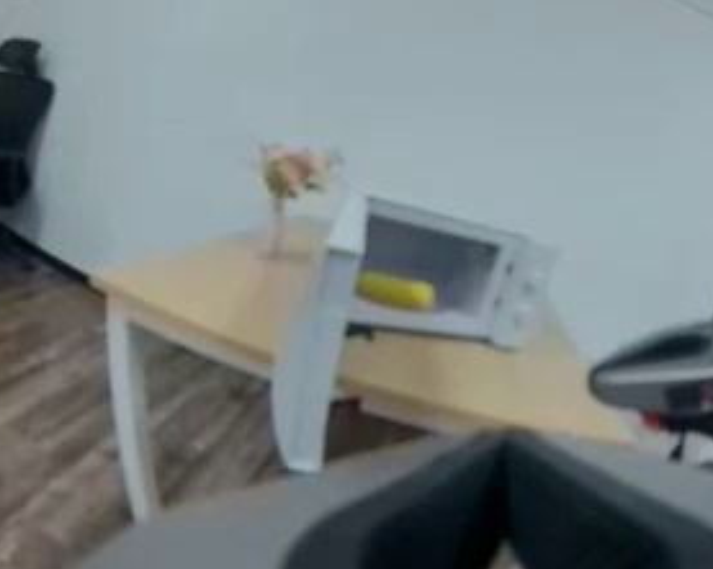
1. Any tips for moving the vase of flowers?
Grip the vase gently and keep it upright.
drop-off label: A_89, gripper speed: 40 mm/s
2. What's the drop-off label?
A_89
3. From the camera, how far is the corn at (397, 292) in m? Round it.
Roughly 0.8 metres from the viewpoint.
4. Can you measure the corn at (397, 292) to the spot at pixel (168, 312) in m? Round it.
0.4 metres or so.
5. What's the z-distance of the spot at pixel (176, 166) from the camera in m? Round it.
Estimated at 1.8 metres.
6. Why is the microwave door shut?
It isn't, the door is open.
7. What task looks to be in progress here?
It looks like a robot is putting food into or taking it out of a microwave.
